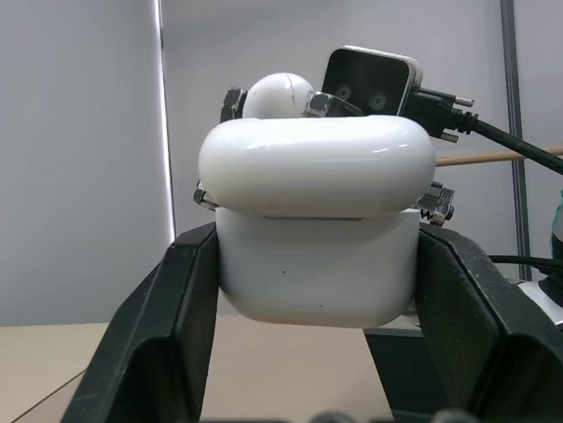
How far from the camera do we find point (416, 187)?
0.242 feet

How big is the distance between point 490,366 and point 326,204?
41 millimetres

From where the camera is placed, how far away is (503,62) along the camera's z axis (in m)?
1.015

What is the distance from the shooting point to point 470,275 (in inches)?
2.66

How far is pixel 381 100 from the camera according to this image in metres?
0.178

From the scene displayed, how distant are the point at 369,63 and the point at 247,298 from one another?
0.138 metres

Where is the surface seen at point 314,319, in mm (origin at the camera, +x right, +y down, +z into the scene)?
(8, 26, 89)

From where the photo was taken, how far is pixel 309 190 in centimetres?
7.4

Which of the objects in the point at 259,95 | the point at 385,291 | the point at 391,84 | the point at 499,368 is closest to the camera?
the point at 499,368

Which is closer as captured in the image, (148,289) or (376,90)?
(148,289)

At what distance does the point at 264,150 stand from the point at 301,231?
22mm

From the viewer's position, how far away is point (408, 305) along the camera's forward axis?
3.50 inches

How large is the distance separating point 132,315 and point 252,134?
0.042 m

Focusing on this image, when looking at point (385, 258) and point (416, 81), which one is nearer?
point (385, 258)

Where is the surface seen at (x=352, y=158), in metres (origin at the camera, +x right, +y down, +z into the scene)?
(0.014, -0.010, 0.071)

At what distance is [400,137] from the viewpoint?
7.2 cm

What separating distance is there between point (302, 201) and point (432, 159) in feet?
0.091

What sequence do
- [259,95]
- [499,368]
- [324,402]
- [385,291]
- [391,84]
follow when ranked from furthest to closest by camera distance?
[324,402], [391,84], [259,95], [385,291], [499,368]

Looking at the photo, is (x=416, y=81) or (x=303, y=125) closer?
(x=303, y=125)

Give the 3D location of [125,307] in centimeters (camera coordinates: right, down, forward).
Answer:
(-2.8, 1.7, 6.5)

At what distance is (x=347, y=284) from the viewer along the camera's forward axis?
0.280 feet

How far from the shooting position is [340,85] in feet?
0.600
